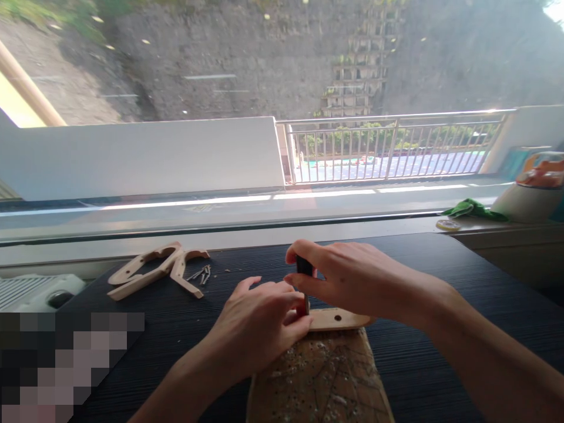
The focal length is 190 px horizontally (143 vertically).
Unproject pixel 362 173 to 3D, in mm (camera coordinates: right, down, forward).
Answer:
(1244, -774, 2753)

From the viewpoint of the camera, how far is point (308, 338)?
214 mm

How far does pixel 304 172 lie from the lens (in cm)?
280.5

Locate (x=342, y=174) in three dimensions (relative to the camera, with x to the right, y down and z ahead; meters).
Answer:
(0.930, -0.760, 2.753)

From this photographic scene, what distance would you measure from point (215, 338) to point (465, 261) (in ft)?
1.44

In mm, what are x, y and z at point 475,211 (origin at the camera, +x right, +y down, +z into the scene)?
(553, 1, 461)

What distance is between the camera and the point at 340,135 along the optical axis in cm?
255.6

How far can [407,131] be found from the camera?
95.25 inches

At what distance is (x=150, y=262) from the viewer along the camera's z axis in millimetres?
471

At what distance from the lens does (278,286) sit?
0.23m

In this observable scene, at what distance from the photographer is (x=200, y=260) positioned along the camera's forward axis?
1.472 feet

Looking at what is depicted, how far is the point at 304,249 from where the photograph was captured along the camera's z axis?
17.3 cm

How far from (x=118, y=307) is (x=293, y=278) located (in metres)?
0.35

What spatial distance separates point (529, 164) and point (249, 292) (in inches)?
30.38

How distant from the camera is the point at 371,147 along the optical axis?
104.36 inches
